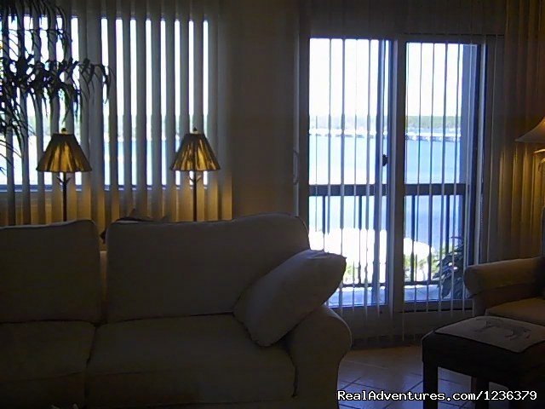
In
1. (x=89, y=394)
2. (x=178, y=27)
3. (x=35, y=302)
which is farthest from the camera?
(x=178, y=27)

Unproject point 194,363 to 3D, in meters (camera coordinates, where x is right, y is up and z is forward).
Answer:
(-0.32, -0.64, 2.80)

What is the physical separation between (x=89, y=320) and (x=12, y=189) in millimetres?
1105

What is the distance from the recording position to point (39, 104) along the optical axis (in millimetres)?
3803

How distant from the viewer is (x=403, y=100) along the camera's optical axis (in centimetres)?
432

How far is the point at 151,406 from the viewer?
110 inches

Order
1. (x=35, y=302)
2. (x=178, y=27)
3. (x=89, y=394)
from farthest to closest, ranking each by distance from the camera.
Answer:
(x=178, y=27) > (x=35, y=302) > (x=89, y=394)

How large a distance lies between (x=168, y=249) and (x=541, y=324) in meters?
1.86

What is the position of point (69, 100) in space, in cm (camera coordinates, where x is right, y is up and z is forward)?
(-107, 55, 363)

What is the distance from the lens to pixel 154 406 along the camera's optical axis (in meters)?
2.78

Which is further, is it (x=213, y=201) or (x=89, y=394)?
(x=213, y=201)

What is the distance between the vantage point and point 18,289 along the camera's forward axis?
325cm

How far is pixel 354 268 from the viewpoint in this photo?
4383 millimetres

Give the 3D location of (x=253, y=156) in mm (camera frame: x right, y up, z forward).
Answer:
(-118, 297, 4273)

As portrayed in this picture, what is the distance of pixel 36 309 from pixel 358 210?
2038 millimetres

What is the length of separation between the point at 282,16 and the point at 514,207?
77.3 inches

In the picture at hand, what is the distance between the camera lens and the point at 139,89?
407cm

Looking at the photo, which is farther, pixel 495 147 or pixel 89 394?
pixel 495 147

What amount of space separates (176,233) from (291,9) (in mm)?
1654

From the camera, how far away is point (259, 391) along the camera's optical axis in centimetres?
281

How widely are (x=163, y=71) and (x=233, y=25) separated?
504mm

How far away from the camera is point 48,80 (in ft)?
11.7

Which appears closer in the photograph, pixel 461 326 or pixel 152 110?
pixel 461 326
